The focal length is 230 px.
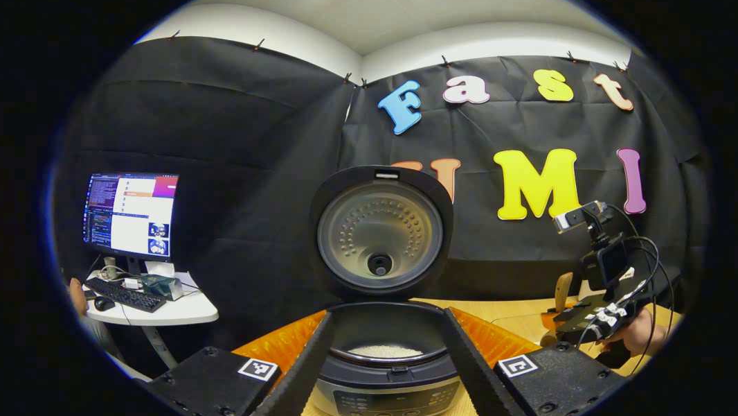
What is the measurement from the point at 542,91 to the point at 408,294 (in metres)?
1.040

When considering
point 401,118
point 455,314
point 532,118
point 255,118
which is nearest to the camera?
point 455,314

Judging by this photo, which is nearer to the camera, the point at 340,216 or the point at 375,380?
the point at 375,380

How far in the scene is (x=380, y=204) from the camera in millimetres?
312

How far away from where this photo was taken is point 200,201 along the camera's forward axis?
2.248ft

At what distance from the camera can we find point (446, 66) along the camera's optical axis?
3.032 ft

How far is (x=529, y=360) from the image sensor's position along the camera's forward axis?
0.157 ft

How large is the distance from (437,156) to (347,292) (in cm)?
74.0

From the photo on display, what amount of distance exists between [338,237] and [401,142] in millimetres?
803

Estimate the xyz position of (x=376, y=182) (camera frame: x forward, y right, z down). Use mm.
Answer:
(290, 9, -38)

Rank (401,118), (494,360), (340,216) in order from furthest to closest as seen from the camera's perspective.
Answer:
(401,118) → (340,216) → (494,360)

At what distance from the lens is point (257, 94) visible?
80.4 centimetres

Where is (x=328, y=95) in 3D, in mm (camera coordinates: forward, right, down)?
(1110, -247, -738)

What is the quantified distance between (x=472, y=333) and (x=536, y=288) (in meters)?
0.776

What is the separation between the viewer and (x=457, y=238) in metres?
0.749

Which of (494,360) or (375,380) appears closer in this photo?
(494,360)

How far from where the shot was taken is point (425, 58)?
1.165 m

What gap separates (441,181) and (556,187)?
0.455 metres

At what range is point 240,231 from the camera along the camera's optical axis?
2.617 feet

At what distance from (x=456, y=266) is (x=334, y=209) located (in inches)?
23.93

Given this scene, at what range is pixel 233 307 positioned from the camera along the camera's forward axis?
2.345 feet

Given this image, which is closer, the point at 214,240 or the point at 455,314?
the point at 455,314

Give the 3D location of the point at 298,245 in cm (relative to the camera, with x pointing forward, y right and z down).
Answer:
(94.7, -32.3, 18.5)
